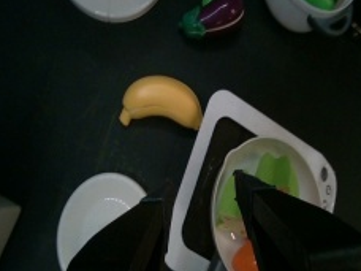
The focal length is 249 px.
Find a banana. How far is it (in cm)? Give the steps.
Pixel: (162, 97)
Edges: (122, 99), (198, 104)
Span in the image = √((198 - 122)² + (104 - 99)²) = 76 px
Actual span ≈ 8.1 cm
Depth = focal length · actual span / span in the image = 249 · 8.1 / 76 = 26.5 cm
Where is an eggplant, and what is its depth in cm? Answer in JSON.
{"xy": [217, 14], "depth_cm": 27.8}
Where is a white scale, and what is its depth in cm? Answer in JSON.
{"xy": [217, 141], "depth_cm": 26.5}
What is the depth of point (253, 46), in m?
0.311
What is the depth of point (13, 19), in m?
0.266
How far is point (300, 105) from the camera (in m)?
0.316
